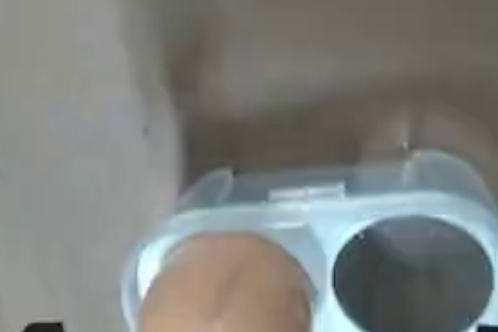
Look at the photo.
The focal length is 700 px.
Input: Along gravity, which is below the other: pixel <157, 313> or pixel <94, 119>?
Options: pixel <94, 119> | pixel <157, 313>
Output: pixel <94, 119>
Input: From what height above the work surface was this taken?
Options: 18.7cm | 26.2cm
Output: 18.7cm
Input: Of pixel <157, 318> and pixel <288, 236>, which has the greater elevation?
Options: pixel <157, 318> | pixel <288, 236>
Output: pixel <157, 318>
